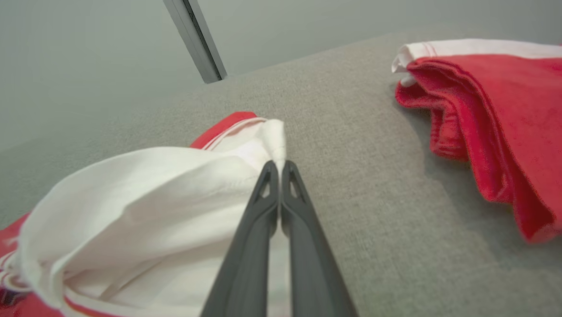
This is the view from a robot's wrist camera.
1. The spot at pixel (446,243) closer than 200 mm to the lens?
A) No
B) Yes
B)
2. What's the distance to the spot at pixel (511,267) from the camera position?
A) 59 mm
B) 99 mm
B)
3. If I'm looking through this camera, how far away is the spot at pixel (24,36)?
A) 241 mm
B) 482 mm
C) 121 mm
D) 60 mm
B)
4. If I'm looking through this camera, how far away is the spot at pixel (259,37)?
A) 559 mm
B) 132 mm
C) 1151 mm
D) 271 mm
A)
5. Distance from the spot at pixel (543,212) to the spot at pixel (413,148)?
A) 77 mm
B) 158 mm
A)
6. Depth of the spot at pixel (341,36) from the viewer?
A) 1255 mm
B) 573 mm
B)
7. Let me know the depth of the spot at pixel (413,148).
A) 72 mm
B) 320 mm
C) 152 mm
C)
